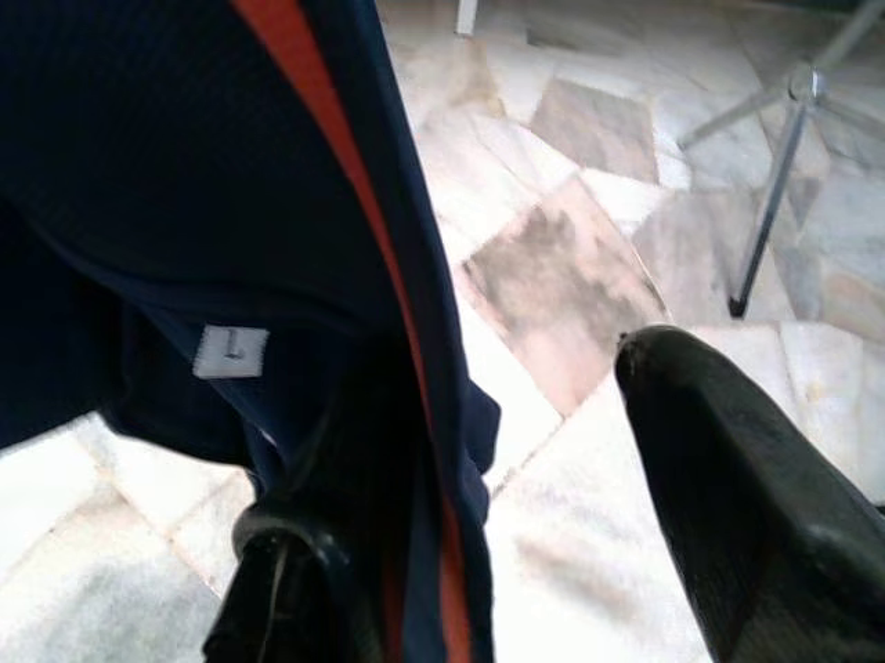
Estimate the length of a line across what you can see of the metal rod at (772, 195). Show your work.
True size: about 35.9 cm
Edges: (734, 317), (802, 102)
Size in the image = sqrt((802 - 734)^2 + (317 - 102)^2) = 225 px
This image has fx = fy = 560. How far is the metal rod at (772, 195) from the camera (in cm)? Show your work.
Depth = focal length * true size / size in the image = 560 * 35.9 / 225 = 89.4 cm
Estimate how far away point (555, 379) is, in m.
0.905
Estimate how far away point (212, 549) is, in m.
0.742
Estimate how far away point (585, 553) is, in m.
0.781
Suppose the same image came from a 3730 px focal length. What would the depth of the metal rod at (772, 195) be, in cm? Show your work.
Depth = focal length * true size / size in the image = 3730 * 35.9 / 225 = 595.1 cm
